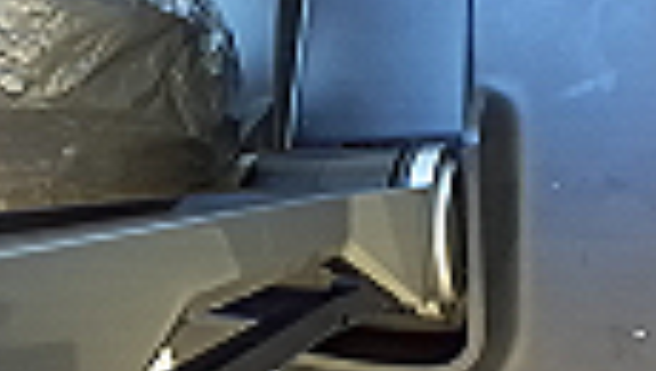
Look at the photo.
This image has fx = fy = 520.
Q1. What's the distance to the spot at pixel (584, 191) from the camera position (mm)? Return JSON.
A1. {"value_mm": 378}

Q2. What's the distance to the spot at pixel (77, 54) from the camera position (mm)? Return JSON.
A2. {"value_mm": 277}

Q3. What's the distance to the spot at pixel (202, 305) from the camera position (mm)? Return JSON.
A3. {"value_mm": 180}

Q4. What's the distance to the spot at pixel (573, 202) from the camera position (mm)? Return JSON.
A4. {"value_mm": 381}

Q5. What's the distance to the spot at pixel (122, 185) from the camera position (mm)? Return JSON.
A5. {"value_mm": 313}

